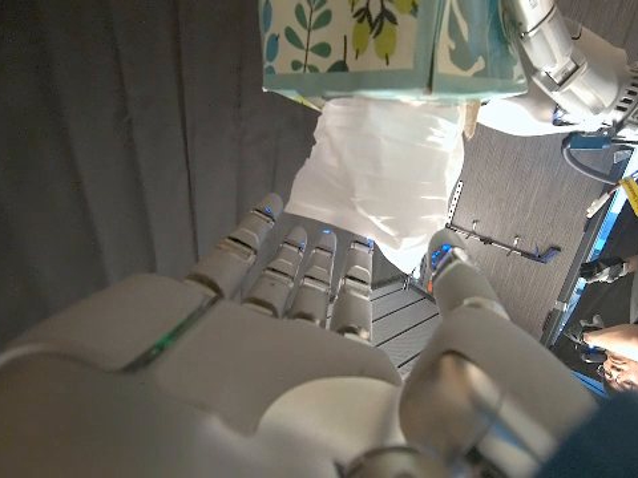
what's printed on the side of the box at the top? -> It has a plant print with leafy sprigs and green and yellow fruit-like shapes.
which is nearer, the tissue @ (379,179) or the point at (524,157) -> tissue @ (379,179)
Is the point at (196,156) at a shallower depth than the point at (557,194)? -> yes
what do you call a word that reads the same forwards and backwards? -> a palindrome
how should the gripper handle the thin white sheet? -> Pinch it lightly between the thumb and fingers and pull slowly so it doesn't tear.
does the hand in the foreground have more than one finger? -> yes, several
